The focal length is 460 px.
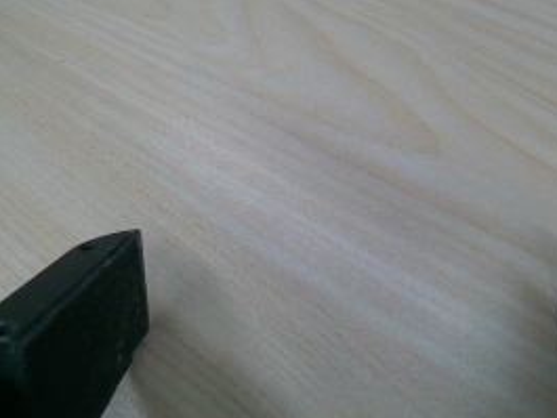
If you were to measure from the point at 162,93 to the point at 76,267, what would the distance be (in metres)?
0.075

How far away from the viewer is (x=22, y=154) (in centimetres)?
12.4

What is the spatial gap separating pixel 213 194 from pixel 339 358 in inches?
1.96

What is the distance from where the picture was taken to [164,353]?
97 millimetres

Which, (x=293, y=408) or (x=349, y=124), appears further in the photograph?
(x=349, y=124)

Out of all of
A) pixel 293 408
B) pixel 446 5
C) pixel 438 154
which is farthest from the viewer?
pixel 446 5

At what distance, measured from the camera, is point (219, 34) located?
143 mm

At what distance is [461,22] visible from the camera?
0.141 metres

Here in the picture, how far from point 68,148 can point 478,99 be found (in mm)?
113

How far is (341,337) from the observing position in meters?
0.096

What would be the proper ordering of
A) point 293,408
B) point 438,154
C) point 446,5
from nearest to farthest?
point 293,408
point 438,154
point 446,5

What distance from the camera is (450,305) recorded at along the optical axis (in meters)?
0.098

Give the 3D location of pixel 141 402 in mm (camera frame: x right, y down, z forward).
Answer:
(-27, 39, 92)

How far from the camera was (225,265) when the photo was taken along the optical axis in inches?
4.15

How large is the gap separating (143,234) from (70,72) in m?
0.061

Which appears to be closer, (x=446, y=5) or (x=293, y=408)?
(x=293, y=408)

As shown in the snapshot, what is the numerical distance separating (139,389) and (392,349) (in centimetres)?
5.2

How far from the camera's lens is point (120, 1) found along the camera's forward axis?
0.153m

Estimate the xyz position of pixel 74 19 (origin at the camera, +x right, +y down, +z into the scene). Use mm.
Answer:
(-64, -60, 149)

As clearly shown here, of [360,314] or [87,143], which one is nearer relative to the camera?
[360,314]

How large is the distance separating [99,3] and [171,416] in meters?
0.130

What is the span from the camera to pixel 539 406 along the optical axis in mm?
87

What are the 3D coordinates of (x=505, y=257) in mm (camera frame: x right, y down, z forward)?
(53, 11, 102)
